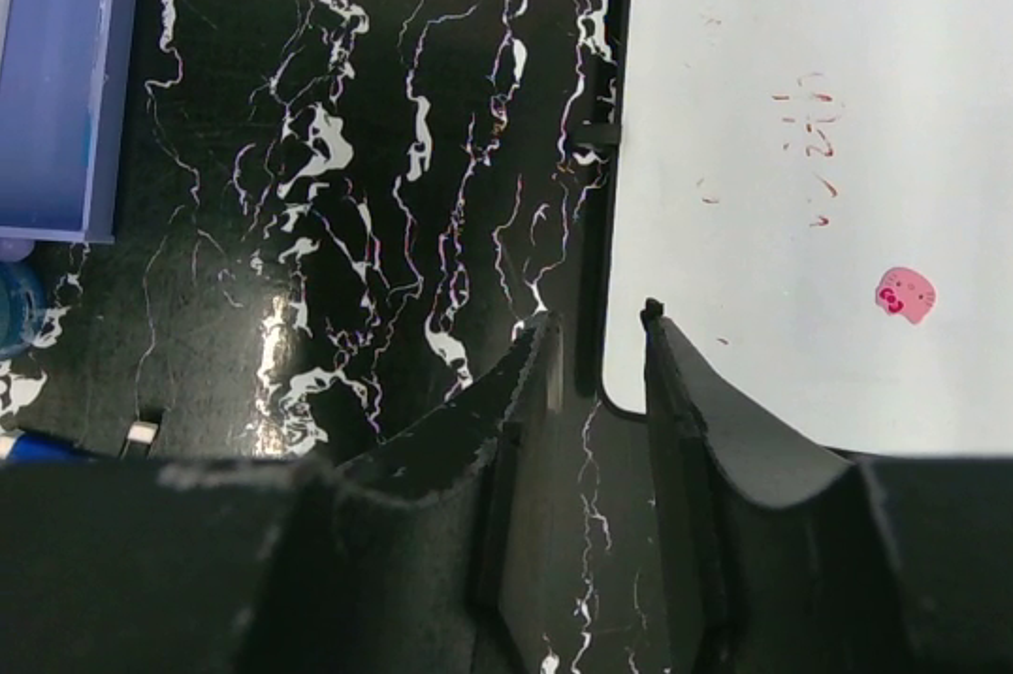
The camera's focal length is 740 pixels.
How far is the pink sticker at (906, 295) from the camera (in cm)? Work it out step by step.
Real size ≈ 2.7 cm
Edge pixels: (879, 282), (930, 307)
Apparent size = √((930 − 879)² + (307 − 282)²) = 57 px
Depth = focal length × real size / apparent size = 740 × 2.7 / 57 = 35.1 cm
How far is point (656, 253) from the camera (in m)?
0.46
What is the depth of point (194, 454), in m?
0.40
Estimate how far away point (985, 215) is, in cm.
36.2
